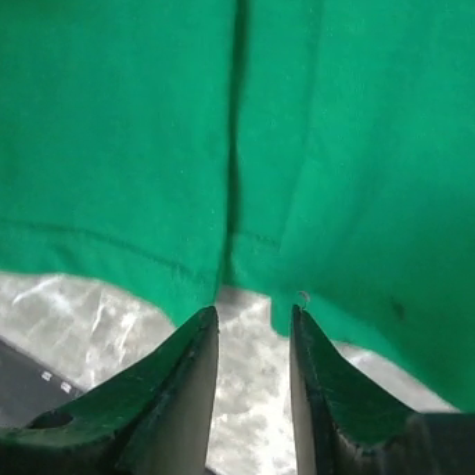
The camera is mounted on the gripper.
Current distance from fingertips to the green cloth seen at (431, 129)?
1: 0.039 m
2: 0.069 m
2
